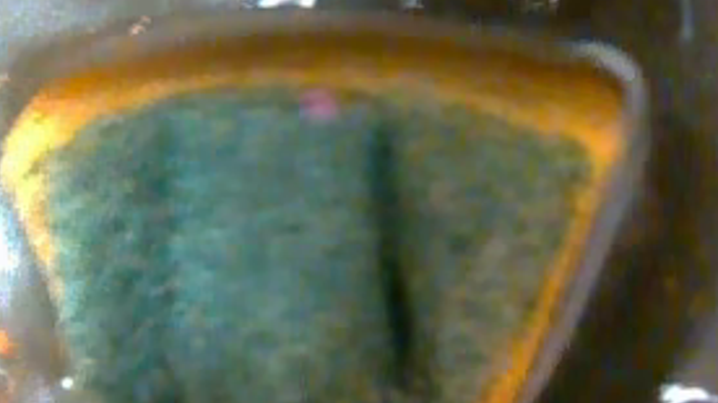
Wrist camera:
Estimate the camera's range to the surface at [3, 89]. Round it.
4in
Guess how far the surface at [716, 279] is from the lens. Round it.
4in
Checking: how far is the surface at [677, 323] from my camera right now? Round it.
4in
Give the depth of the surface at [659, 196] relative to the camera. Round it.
4in
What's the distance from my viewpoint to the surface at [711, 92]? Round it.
3in
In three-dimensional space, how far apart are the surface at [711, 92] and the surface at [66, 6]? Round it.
3in
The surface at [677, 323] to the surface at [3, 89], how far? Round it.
3in
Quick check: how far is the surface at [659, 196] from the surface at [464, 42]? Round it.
1in
